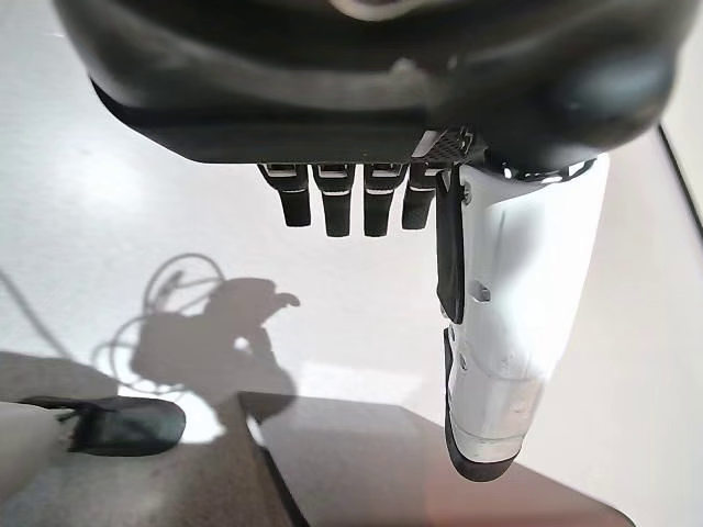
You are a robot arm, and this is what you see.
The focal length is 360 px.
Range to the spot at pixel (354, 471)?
roughly 54.2 centimetres
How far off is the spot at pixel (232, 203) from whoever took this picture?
roughly 57.0 centimetres
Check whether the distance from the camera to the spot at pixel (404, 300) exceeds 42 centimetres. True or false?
true
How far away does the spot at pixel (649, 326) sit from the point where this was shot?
roughly 84.9 centimetres
